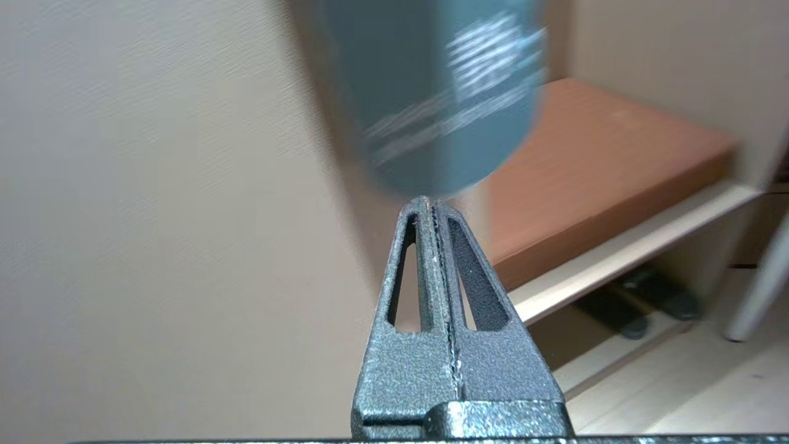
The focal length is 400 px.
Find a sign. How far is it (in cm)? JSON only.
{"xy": [432, 92], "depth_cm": 15.6}
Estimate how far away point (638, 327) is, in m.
0.902
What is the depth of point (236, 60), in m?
0.182
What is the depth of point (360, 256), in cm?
27.5
